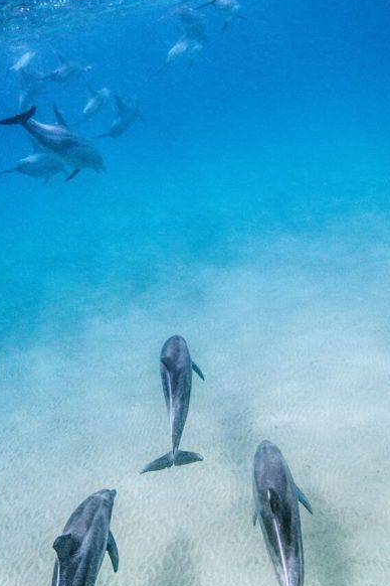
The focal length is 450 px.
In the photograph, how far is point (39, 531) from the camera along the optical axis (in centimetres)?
543

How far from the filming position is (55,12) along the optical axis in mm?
27788

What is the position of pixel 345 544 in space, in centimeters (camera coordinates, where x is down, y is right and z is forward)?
(265, 156, 450)

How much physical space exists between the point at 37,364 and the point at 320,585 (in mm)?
8529

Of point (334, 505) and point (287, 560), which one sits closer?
point (287, 560)

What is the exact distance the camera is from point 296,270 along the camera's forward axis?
14.7 meters

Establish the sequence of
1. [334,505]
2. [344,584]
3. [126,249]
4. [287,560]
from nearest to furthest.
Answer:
[287,560]
[344,584]
[334,505]
[126,249]

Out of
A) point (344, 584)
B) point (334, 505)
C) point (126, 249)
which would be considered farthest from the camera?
point (126, 249)

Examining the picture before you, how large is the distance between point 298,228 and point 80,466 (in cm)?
1539

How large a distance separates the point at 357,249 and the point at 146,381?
9762 millimetres

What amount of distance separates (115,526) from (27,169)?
8596mm

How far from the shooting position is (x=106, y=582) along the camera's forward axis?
4.49 metres

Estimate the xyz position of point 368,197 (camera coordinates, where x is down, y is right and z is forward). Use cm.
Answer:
(-418, 799, 2244)

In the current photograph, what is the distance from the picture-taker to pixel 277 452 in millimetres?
4313

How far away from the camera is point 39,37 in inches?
1457

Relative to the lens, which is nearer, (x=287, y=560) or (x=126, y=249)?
(x=287, y=560)

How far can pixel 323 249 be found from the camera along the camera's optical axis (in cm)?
1639

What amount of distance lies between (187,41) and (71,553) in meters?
15.7

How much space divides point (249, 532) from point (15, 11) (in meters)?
27.6

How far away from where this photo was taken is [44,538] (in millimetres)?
5302

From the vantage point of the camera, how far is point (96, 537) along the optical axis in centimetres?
343

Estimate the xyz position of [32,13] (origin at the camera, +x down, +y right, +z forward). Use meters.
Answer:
(-15.09, -9.11, 26.05)
